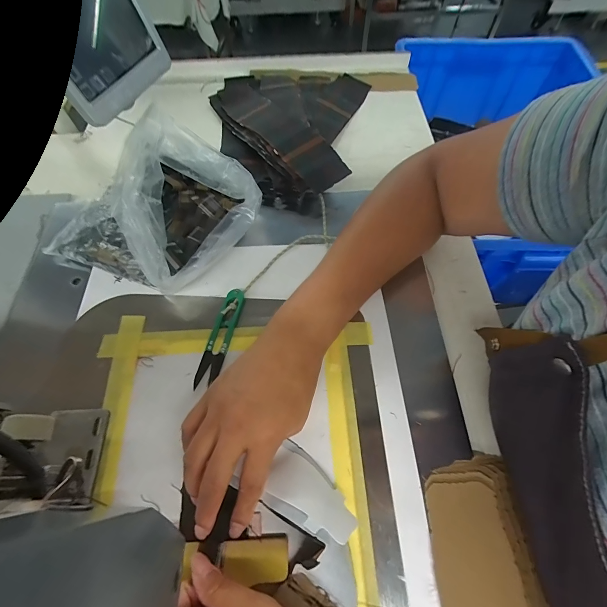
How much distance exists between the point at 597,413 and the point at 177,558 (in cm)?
23.5

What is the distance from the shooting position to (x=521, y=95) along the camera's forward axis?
773mm

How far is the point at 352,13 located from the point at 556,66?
1.968 meters

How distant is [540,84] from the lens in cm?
74.6

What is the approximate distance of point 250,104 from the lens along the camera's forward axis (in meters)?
0.485

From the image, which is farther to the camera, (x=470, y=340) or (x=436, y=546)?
(x=470, y=340)

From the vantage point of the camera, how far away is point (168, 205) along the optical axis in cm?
38.5

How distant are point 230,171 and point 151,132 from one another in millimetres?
88

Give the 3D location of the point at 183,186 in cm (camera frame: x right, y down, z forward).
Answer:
(-14.6, -14.2, 38.3)

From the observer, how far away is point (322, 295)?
0.270m

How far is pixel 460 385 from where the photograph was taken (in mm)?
309

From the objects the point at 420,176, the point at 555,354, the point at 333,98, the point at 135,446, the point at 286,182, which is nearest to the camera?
the point at 555,354

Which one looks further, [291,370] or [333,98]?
[333,98]

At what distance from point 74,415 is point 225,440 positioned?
0.489ft

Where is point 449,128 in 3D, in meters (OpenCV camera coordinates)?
(0.349, -0.418, 0.753)

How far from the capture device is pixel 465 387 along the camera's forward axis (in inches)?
12.09

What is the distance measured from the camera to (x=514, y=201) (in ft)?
0.793

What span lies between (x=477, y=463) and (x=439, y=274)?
0.631ft

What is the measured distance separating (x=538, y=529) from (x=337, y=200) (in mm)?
365

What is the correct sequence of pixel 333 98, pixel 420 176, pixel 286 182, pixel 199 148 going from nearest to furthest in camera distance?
pixel 420 176, pixel 199 148, pixel 286 182, pixel 333 98

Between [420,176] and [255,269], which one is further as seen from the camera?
[255,269]

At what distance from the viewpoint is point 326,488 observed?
0.245 metres

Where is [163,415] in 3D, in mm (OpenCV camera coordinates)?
(-128, 103, 288)
